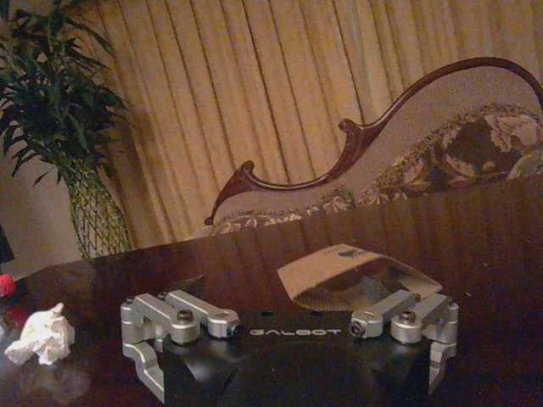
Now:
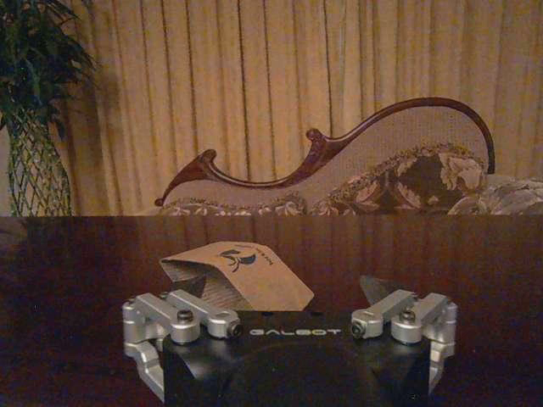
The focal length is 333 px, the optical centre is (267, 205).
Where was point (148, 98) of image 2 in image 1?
[179, 125]
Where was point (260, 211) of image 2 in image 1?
[308, 212]
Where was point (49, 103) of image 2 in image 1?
[95, 149]
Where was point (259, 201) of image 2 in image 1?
[305, 201]
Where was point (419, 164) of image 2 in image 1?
[465, 131]
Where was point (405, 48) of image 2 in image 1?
[424, 17]
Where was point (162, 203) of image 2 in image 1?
[212, 222]
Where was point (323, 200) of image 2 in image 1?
[370, 188]
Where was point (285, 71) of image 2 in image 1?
[304, 70]
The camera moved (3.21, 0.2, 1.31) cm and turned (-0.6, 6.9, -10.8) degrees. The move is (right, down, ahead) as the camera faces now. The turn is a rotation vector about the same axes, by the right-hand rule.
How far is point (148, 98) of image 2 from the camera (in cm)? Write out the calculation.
In image 1: (179, 125)
Lens distortion: small
Corrected for the turn = (179, 125) rotated by (0.6, -6.9, 10.8) degrees = (152, 99)
Shift in x = 152 - 148 = 4 px, too small to triangulate
Depth by eye ≈ 232.5 cm
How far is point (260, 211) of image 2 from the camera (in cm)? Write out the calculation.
In image 1: (308, 212)
Lens distortion: small
Corrected for the turn = (308, 212) rotated by (0.6, -6.9, 10.8) degrees = (266, 212)
Shift in x = 266 - 260 = 6 px, too small to triangulate
Depth by eye ≈ 150.1 cm
